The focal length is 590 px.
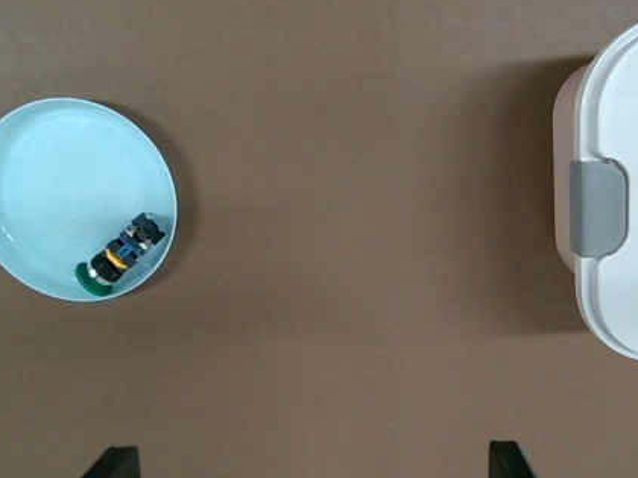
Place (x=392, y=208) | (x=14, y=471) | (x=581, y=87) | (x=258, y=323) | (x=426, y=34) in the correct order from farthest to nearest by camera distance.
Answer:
1. (x=14, y=471)
2. (x=258, y=323)
3. (x=392, y=208)
4. (x=426, y=34)
5. (x=581, y=87)

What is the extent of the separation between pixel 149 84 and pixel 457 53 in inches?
10.74

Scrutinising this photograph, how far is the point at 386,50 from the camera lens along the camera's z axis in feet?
1.663

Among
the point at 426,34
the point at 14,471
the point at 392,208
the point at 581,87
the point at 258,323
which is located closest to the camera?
the point at 581,87

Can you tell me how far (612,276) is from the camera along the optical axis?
0.387 m

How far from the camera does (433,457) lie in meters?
0.599

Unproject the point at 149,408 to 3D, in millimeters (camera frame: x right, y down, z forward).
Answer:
(-170, 172, 607)

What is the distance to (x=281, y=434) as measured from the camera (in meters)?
0.604

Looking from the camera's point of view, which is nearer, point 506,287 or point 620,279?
point 620,279

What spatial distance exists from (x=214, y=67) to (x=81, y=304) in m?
0.263

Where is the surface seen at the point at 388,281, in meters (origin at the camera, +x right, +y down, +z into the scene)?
(0.066, 0.040, 0.557)

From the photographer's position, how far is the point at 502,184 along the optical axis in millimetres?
528

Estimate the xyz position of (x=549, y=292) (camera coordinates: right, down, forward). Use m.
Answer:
(0.220, 0.051, 0.549)

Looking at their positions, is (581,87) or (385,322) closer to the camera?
(581,87)

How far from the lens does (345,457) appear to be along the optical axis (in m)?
0.606

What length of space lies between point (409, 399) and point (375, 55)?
13.09 inches

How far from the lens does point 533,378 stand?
1.875ft

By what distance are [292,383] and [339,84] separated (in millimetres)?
292

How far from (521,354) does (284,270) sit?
0.804 ft

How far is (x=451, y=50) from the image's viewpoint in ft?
1.651

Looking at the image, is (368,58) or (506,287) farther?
(506,287)

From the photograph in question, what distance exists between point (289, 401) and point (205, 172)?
24.1cm

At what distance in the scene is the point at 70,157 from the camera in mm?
547
